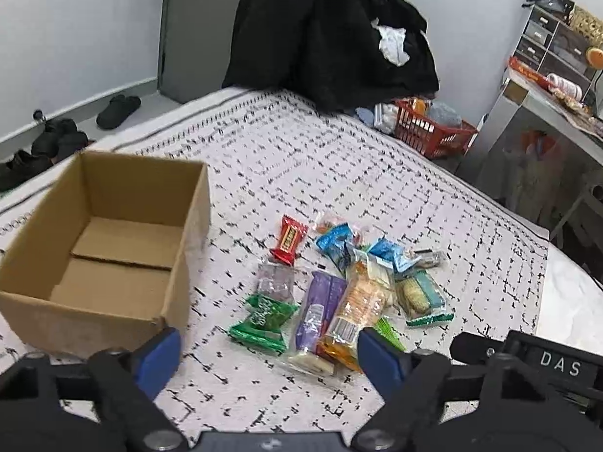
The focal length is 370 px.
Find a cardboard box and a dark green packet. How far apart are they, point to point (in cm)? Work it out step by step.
Cardboard box: pixel (95, 272), depth: about 35.5 cm
Dark green packet: pixel (261, 329), depth: about 31.7 cm
Gap across the image: about 18.3 cm
Depth gap = 35.5 - 31.7 = 3.8 cm
Straight-line distance = sqrt(gap across the image^2 + depth gap^2) = sqrt(18.3^2 + 3.8^2) = 18.7 cm
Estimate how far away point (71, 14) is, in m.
1.00
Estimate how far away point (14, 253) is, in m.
0.25
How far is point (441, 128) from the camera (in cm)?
59.9
